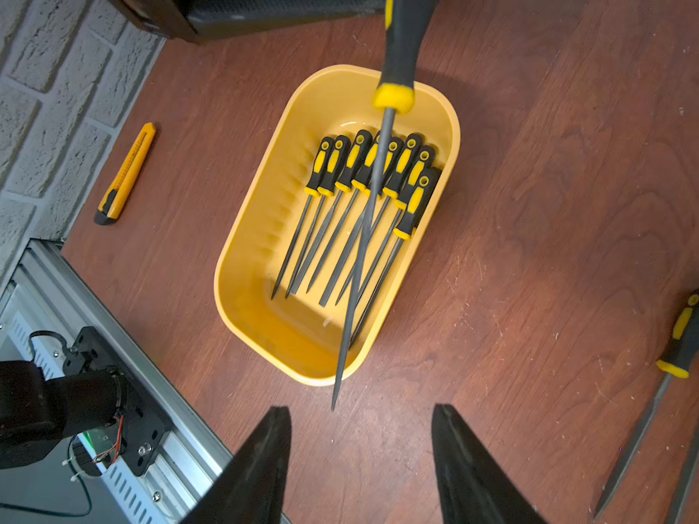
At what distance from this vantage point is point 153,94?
0.456 meters

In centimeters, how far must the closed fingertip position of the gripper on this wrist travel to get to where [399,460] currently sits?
21.0

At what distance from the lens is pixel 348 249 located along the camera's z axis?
300mm

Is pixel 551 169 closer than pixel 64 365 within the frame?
Yes

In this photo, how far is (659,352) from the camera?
0.208m

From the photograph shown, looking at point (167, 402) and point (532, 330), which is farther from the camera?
point (167, 402)

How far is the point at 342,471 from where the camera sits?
0.928 ft

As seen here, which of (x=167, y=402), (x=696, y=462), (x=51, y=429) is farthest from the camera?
(x=167, y=402)

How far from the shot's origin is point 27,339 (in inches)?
18.68

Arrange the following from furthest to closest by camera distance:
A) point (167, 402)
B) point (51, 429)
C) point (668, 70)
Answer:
point (167, 402), point (51, 429), point (668, 70)

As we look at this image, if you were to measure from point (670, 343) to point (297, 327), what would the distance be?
1.001 ft

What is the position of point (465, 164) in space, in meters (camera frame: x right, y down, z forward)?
(0.111, -0.087, 0.273)

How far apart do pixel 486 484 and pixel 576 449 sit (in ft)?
0.751

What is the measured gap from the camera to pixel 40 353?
1.509 ft

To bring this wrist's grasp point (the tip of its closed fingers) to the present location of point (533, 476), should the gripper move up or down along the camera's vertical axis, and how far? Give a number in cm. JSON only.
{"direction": "down", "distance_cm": 10.8}

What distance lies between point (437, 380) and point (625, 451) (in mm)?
139

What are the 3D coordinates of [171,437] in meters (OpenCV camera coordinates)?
(-0.208, 0.193, 0.360)

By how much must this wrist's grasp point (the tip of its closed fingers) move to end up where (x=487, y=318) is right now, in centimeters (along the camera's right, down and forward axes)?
(11.6, -0.4, 15.6)

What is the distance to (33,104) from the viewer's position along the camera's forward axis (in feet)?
1.454

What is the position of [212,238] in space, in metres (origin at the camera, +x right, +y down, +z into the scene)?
(-0.170, -0.028, 0.377)

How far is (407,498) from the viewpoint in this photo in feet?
0.850

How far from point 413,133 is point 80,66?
0.527 m

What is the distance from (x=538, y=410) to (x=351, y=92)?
1.017 ft

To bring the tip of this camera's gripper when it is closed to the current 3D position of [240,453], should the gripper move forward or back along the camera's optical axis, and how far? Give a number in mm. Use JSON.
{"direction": "back", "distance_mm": 20}

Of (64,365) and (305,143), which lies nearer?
(305,143)

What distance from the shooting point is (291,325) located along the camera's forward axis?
0.313m
